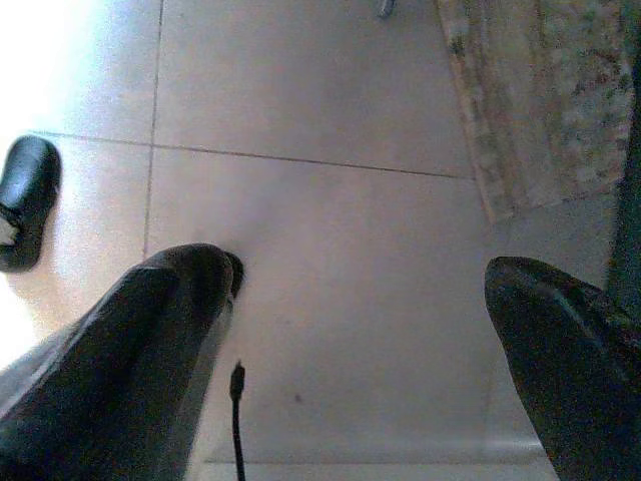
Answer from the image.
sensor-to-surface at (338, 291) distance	65 cm
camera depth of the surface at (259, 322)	64 cm
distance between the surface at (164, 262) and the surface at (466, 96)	67 cm
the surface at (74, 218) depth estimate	60 cm
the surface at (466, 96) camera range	65 cm
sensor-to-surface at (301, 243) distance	64 cm
